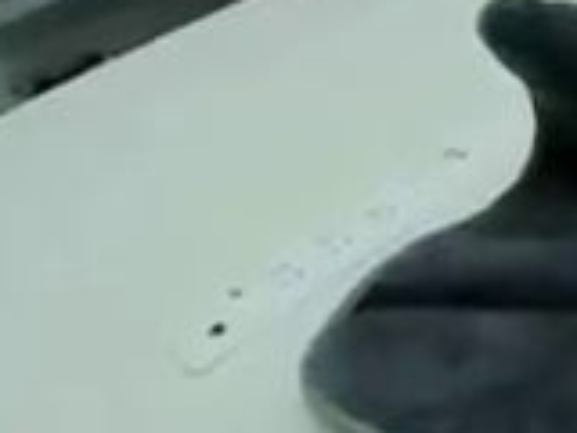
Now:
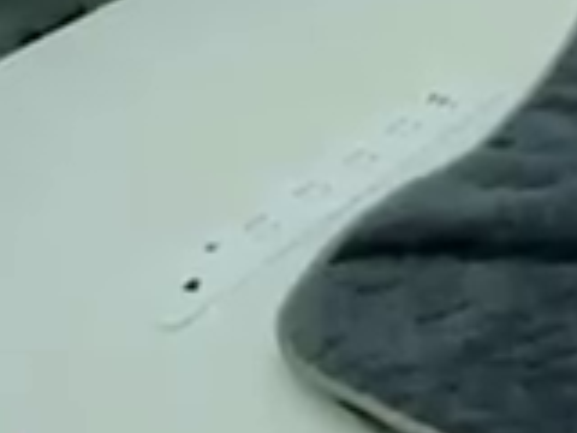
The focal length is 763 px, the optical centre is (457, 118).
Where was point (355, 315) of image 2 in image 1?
[378, 361]
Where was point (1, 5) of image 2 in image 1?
[17, 49]
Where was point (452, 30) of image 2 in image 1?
[467, 86]
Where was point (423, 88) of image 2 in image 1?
[440, 143]
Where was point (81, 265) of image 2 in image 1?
[105, 307]
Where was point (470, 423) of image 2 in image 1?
out of view
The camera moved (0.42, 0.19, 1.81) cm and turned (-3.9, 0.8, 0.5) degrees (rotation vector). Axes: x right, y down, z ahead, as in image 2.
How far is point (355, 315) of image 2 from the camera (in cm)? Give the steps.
In image 1: (378, 361)
Lens distortion: too large to triangulate
Estimated depth ≈ 34.2 cm
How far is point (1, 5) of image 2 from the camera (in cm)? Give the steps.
In image 1: (17, 49)
Lens distortion: too large to triangulate
Estimated depth ≈ 220.1 cm
